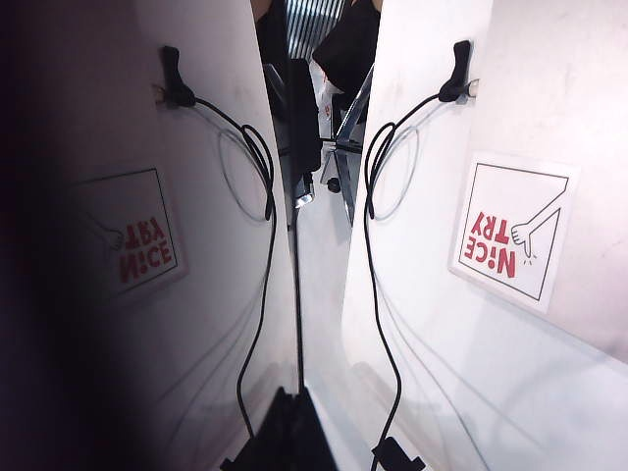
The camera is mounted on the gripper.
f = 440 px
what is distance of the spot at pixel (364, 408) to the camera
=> ~523 mm.
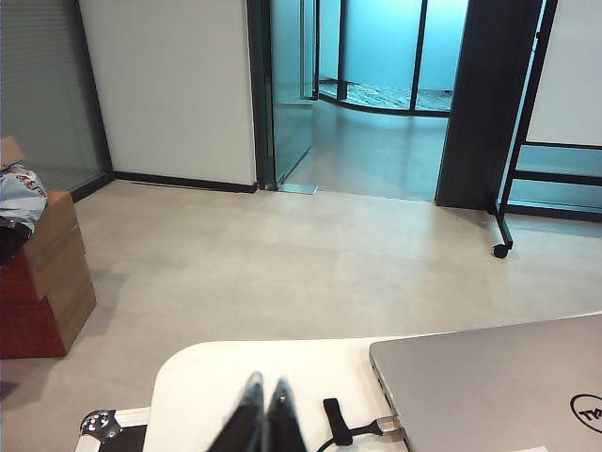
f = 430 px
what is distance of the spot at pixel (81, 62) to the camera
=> ~2356 mm.
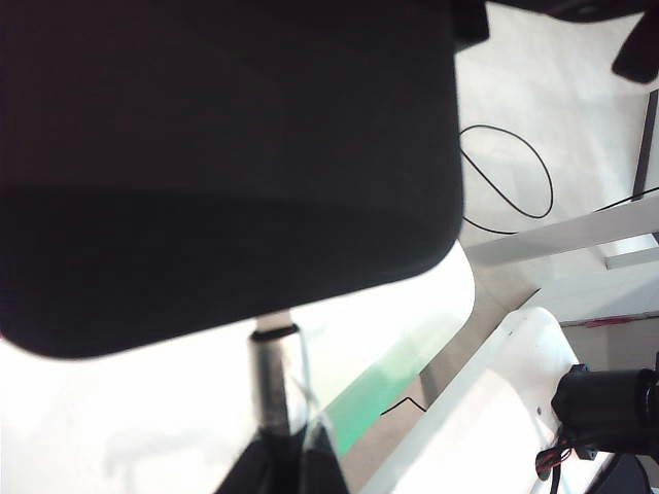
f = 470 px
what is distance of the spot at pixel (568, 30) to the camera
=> ~2429 mm.
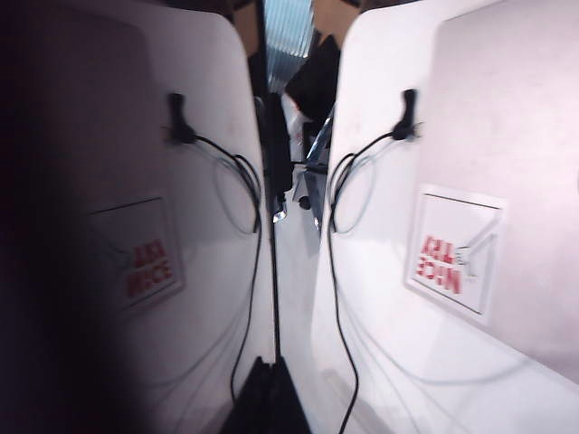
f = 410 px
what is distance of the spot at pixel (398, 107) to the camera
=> ~421 mm.
